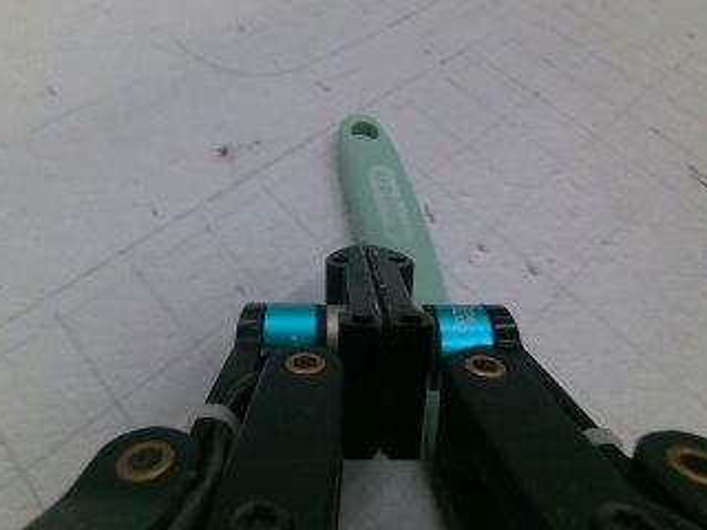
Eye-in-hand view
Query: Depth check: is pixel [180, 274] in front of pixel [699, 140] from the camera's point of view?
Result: yes
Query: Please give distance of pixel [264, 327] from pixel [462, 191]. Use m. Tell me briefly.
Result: Around 0.083 meters, point to point.
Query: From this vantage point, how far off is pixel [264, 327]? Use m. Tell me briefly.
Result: I'd say 0.079 meters.
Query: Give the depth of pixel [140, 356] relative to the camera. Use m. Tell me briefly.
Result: Estimated at 0.100 meters.
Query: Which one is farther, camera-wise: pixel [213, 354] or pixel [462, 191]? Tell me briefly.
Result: The farther one is pixel [462, 191].
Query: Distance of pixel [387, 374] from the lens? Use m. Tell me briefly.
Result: I'd estimate 0.075 meters.
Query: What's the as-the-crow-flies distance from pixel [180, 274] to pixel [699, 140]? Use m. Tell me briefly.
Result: That's roughly 0.174 meters.
